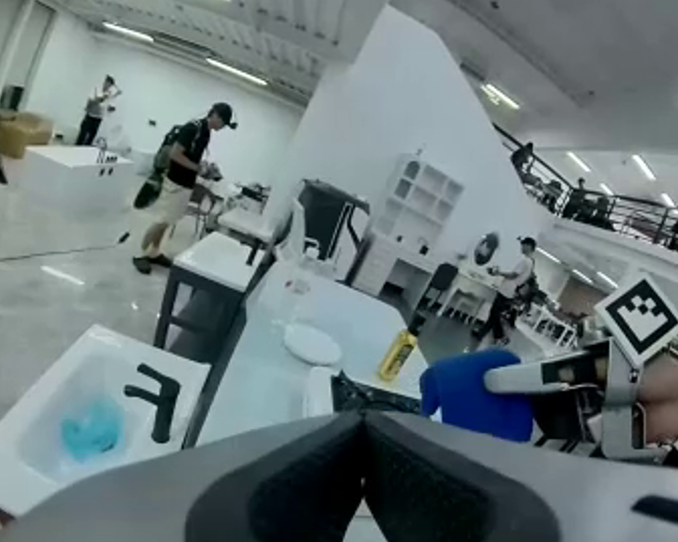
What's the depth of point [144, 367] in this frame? approximately 23 in
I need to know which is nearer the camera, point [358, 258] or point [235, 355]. point [235, 355]
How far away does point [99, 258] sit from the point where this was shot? approximately 98 in
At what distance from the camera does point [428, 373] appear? approximately 12 in
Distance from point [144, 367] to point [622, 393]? approximately 30 in
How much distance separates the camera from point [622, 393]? approximately 7 in
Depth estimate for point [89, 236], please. approximately 107 in
